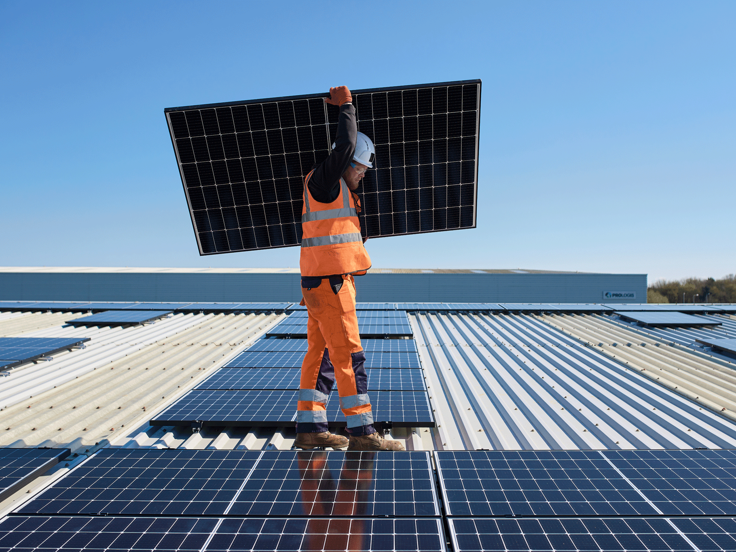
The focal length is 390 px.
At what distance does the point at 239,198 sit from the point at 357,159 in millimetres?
2827

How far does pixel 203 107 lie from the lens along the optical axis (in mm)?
6462

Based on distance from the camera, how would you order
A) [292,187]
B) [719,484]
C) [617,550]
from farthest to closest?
[292,187]
[719,484]
[617,550]

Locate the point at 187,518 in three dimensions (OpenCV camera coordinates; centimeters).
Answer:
(-158, 214, 352)

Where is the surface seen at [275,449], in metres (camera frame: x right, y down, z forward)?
(-1.23, 2.32, 5.30)

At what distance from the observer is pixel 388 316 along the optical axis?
47.3 feet

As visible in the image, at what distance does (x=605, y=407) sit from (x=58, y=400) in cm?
968

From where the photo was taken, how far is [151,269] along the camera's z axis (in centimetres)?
3547

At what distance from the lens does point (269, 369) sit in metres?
8.13

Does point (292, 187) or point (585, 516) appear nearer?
point (585, 516)

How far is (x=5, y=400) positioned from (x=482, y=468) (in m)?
8.28

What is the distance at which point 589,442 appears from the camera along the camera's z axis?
5350 millimetres

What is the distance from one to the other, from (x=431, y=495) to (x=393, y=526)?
1.75 ft

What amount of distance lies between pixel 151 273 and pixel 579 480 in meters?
34.0

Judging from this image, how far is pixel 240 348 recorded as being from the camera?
1075 centimetres

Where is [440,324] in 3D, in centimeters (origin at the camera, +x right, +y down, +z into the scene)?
(269, 175, 1413)

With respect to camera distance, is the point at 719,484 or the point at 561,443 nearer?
the point at 719,484

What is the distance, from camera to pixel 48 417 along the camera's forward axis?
21.5 ft

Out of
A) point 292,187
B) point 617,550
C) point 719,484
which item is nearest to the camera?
point 617,550

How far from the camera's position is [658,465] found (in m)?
4.21

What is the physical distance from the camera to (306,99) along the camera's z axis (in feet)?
21.1

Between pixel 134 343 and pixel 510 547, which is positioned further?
pixel 134 343

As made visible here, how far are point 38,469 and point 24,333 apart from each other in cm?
1210
